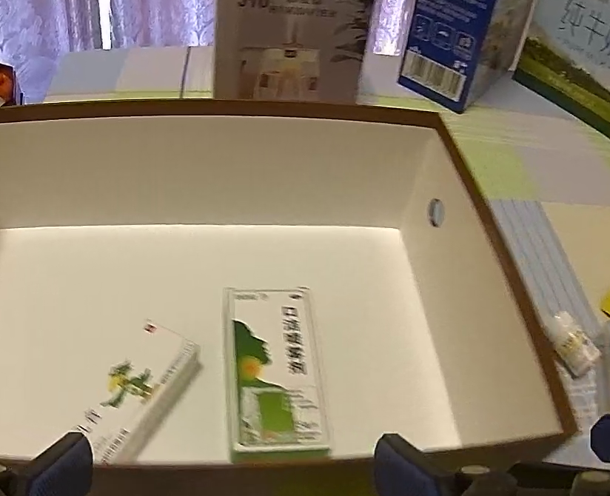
In this image, is the brown storage box at x=471, y=186 over 16 centimetres away from the camera? Write 1 for yes and 0 for no.

1

In this image, is the humidifier box at x=292, y=27 over 61 centimetres away from the camera? Write 1 for yes and 0 for no.

0

In this image, is the point at x=276, y=310 over 20 centimetres away from the camera? Write 1 for yes and 0 for no.

1

